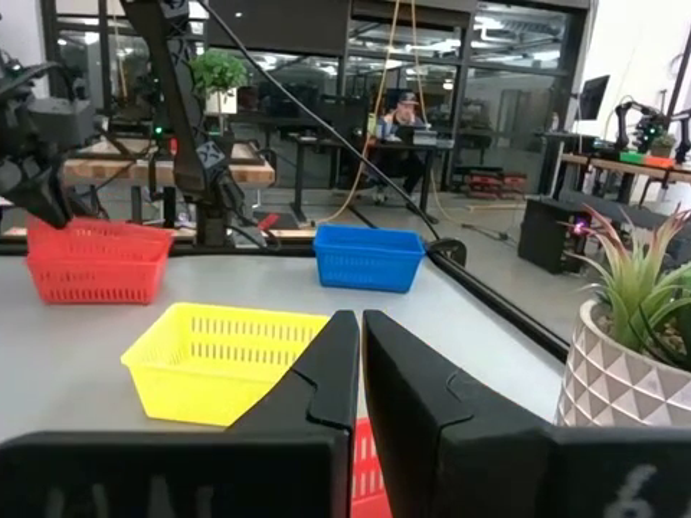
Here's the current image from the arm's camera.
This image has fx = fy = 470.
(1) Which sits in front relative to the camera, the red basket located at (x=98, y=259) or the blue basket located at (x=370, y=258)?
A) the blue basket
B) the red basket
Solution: B)
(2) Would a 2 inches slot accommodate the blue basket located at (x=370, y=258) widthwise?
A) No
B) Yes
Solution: A)
